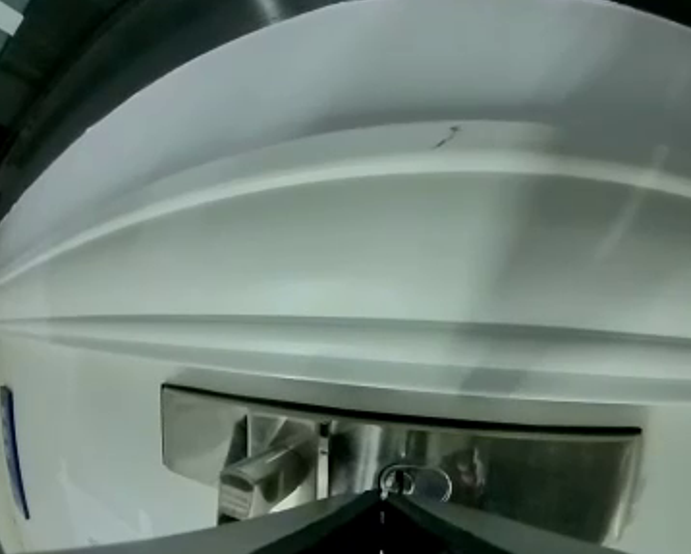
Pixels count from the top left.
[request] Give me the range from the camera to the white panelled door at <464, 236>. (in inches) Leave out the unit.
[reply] 4.5
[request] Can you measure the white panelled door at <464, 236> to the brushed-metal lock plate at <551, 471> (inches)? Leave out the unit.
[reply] 4.9
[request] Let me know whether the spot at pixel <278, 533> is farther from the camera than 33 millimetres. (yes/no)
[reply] yes
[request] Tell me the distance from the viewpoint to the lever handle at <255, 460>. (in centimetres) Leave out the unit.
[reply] 12.6
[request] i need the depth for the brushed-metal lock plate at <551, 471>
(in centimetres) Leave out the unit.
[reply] 10.1
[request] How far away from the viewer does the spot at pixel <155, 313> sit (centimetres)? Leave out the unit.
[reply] 18.3
